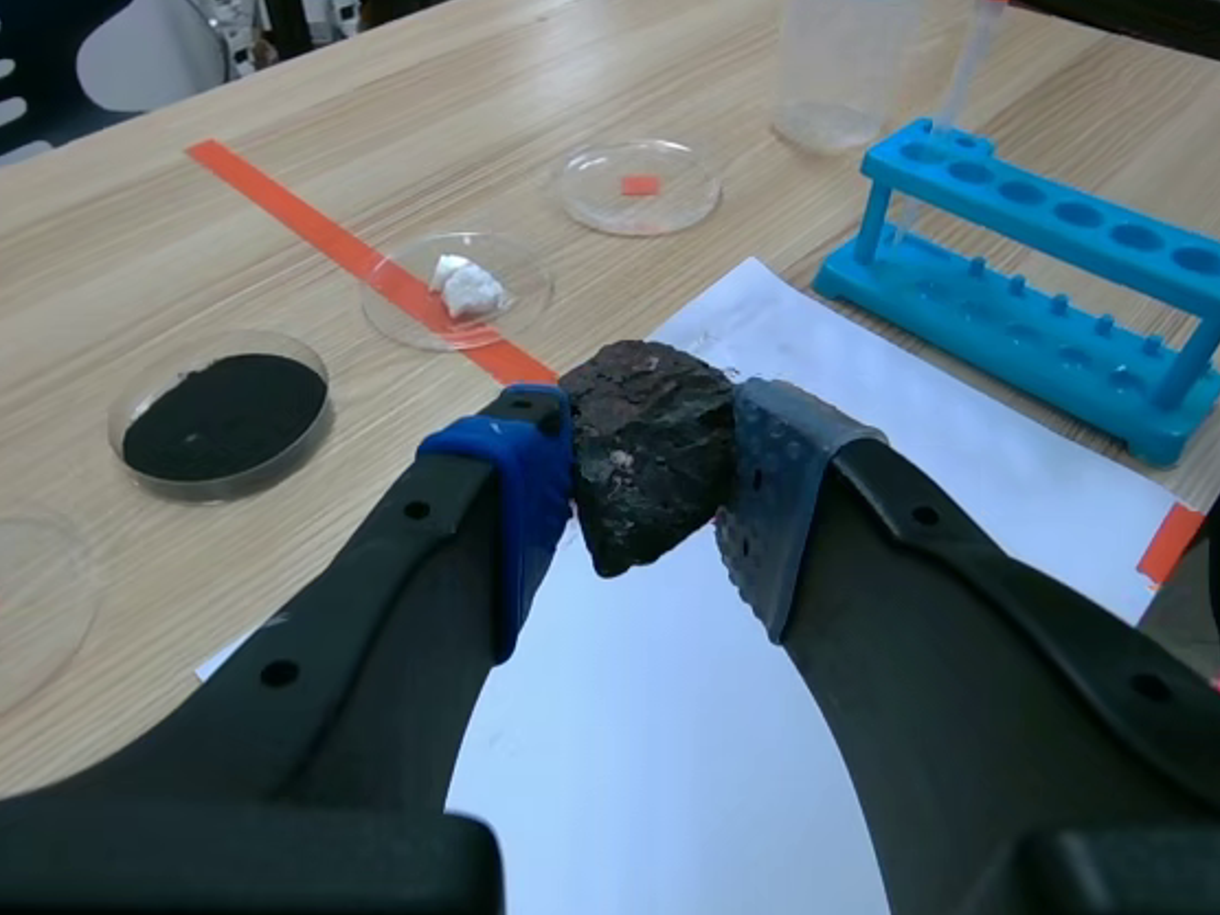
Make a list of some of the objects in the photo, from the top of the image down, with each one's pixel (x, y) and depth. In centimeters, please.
clear petri dish: [644, 187], 47.9 cm
white rock: [470, 290], 39.8 cm
clear petri dish: [398, 301], 41.2 cm
clear petri dish: [229, 415], 35.7 cm
black powder: [233, 415], 35.7 cm

